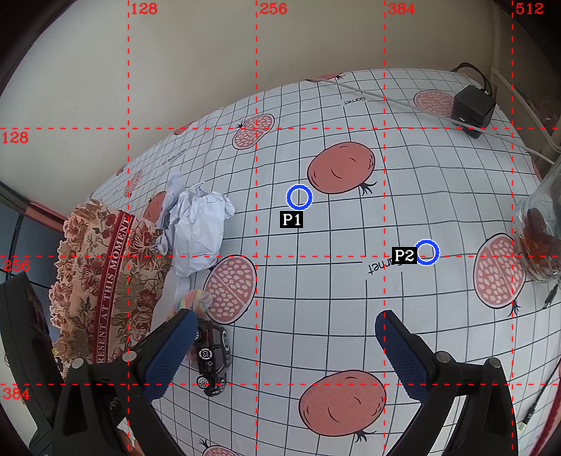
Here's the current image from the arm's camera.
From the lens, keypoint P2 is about 14.5 centimeters away.
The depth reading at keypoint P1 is 20.4 centimeters.
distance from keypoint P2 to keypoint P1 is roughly 12.7 centimeters
